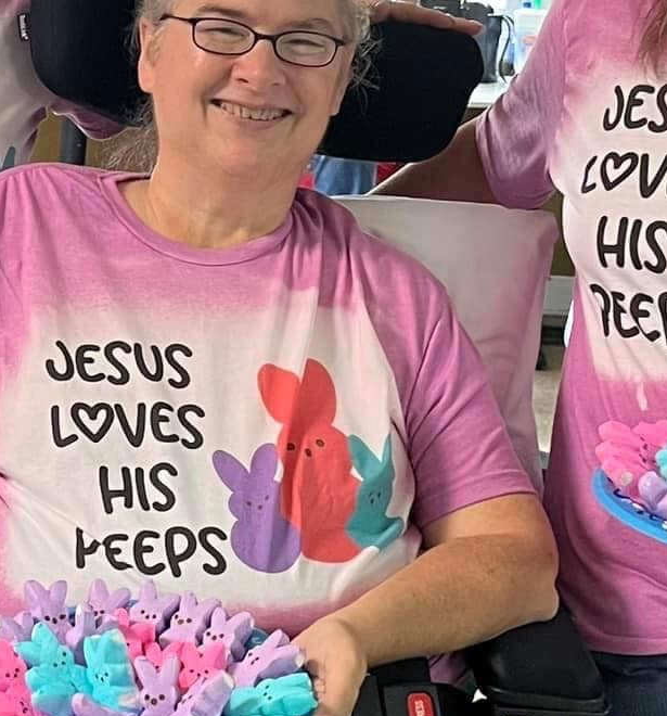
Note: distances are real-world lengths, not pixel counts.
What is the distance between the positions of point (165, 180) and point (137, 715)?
0.57 meters

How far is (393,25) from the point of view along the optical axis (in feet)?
5.31

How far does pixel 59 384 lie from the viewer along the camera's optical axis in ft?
4.69

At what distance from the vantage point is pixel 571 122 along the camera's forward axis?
145 cm

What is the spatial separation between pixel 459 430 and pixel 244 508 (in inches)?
8.5

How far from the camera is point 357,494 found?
4.69 feet

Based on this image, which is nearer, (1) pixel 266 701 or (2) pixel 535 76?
(1) pixel 266 701

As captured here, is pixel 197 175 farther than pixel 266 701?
Yes

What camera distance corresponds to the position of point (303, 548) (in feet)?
4.61

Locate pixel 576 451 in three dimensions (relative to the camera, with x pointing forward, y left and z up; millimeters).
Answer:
(1454, -217, -84)

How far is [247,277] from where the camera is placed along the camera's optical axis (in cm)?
148

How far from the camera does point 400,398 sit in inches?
58.4

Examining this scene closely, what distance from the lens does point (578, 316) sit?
4.81ft

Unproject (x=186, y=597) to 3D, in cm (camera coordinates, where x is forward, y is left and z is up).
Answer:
(126, 12, -19)

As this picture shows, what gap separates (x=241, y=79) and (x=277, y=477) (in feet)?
1.17

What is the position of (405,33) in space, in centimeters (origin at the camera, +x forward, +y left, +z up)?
(162, -7, 32)

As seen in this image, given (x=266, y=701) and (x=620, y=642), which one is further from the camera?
(x=620, y=642)

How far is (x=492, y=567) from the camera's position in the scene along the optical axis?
137 cm

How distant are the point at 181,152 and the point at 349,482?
34 centimetres

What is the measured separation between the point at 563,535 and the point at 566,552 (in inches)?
0.7

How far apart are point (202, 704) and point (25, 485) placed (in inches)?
14.4
